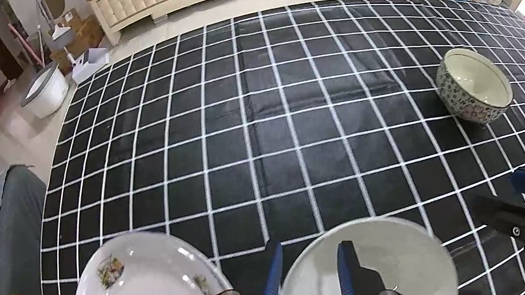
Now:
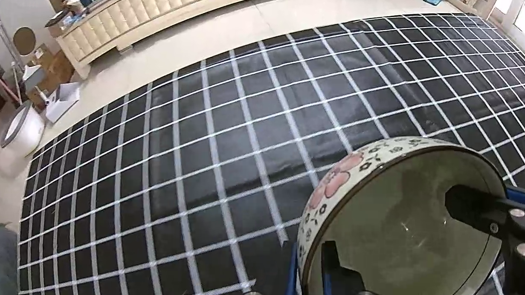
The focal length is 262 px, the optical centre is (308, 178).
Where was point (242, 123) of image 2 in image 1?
[337, 52]
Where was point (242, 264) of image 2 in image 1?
[354, 157]
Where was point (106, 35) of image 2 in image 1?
[142, 2]
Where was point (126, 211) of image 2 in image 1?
[214, 115]
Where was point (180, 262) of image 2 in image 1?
[285, 157]
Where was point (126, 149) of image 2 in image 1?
[210, 65]
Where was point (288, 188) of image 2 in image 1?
[387, 101]
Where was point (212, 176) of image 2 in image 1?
[315, 87]
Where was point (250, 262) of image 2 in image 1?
[361, 156]
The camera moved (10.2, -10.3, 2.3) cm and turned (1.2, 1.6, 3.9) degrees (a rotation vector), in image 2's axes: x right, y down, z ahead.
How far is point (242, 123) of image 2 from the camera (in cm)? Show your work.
In image 1: (337, 52)
Lens distortion: too large to triangulate
Depth ≈ 31.8 cm
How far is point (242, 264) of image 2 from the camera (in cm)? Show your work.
In image 1: (354, 157)
Lens distortion: too large to triangulate
Depth ≈ 24.2 cm
